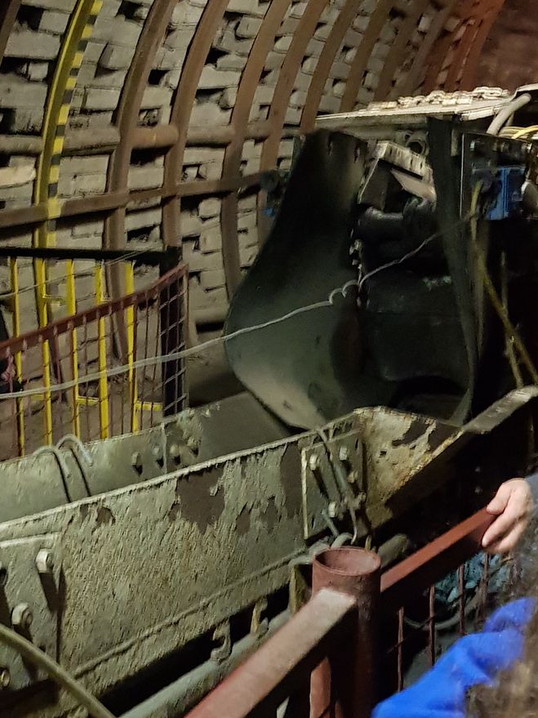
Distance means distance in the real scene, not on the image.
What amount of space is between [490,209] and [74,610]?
3553 millimetres

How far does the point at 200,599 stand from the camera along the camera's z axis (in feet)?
11.5

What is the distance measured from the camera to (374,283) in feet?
19.1

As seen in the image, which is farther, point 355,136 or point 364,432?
point 355,136

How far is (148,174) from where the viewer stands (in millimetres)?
7991

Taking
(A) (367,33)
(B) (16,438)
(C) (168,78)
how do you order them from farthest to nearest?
1. (A) (367,33)
2. (C) (168,78)
3. (B) (16,438)

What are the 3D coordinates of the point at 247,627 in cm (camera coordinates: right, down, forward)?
(-8, 99, 391)

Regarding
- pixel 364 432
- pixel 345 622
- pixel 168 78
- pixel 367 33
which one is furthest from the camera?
pixel 367 33

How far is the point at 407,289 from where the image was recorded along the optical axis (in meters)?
5.76

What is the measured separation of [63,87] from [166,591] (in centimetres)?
420

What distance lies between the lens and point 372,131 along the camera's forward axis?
20.1 ft

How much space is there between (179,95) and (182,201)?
2.97 feet

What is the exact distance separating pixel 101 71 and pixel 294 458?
411 centimetres

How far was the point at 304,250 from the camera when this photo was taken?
19.4ft

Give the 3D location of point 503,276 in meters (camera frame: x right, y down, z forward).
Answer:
(1.28, -0.46, 6.03)

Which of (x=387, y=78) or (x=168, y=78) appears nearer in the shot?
(x=168, y=78)

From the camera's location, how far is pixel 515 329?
651 centimetres

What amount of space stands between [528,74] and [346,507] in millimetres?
10910

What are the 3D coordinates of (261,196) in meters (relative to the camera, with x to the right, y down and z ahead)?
(-0.08, -1.47, 9.58)

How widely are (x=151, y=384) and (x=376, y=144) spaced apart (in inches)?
78.9

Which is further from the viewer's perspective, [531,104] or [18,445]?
[531,104]

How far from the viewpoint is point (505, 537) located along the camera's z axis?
2.30m

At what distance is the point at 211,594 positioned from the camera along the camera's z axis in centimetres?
356
